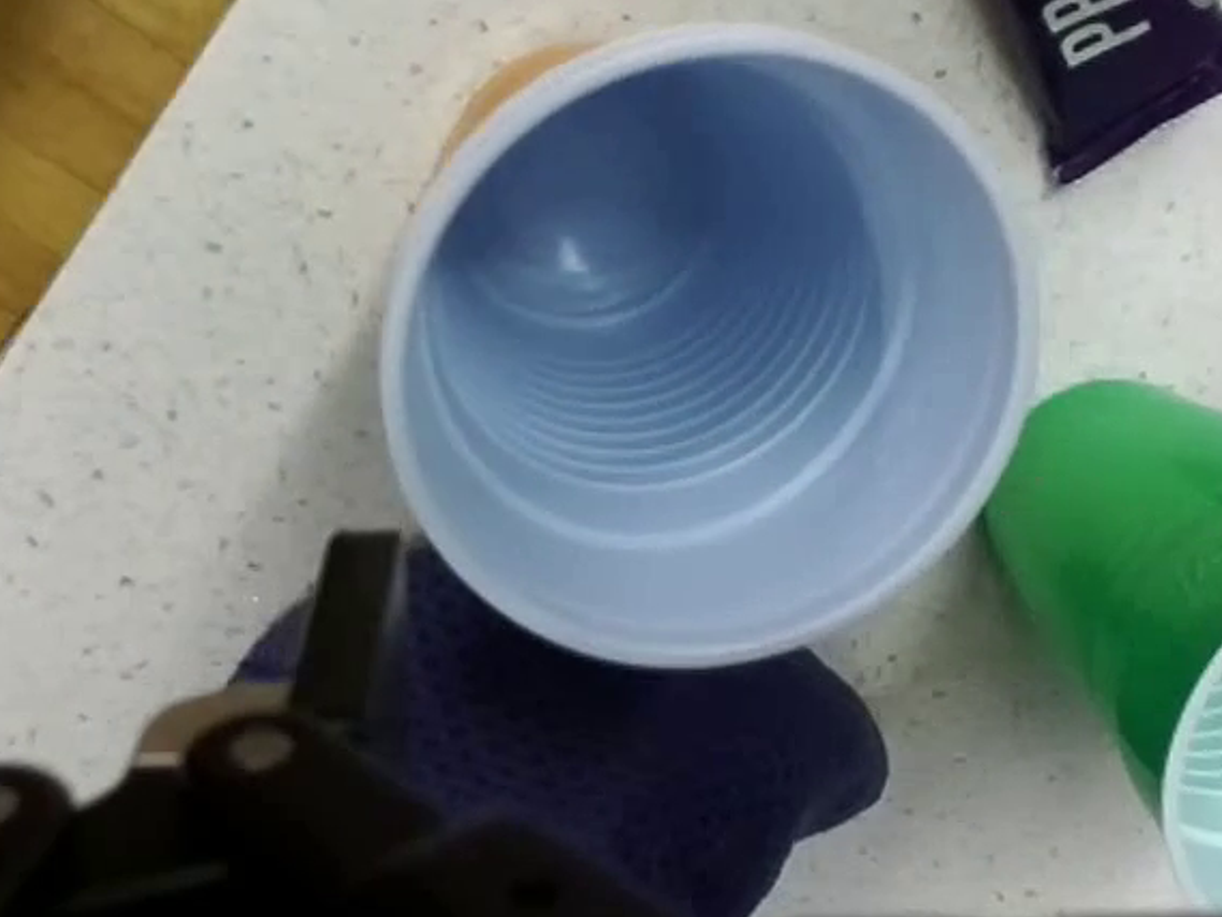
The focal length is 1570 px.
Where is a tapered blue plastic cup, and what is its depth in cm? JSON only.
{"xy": [705, 368], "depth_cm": 30.5}
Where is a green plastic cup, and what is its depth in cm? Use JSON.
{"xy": [1145, 486], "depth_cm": 31.5}
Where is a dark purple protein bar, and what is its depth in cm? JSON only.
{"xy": [1135, 41], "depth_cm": 31.5}
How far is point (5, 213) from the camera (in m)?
1.194
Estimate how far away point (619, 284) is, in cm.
32.9
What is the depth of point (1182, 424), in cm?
33.2
